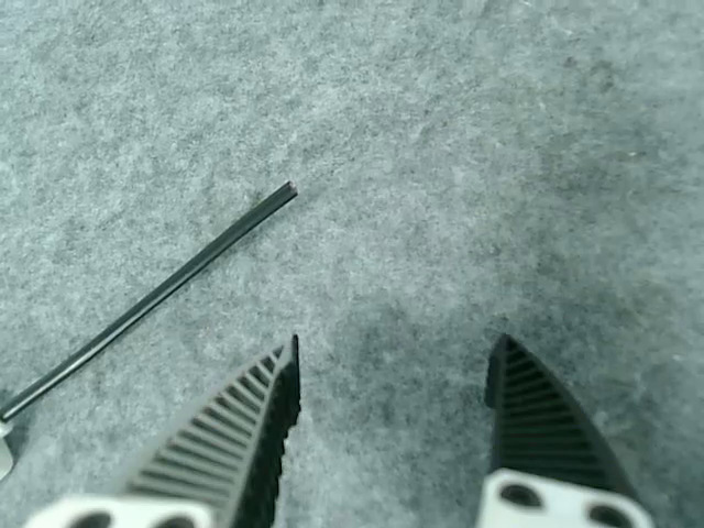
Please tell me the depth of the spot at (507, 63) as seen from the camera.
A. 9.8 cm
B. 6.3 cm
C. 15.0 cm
C. 15.0 cm

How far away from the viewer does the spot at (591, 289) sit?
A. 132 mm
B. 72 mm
A. 132 mm

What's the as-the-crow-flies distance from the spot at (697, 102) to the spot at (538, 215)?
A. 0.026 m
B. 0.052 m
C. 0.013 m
B. 0.052 m

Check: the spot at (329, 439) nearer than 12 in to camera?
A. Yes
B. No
A. Yes

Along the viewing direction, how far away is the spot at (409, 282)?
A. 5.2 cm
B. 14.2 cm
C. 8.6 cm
B. 14.2 cm

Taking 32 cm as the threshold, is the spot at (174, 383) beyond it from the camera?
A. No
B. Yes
A. No

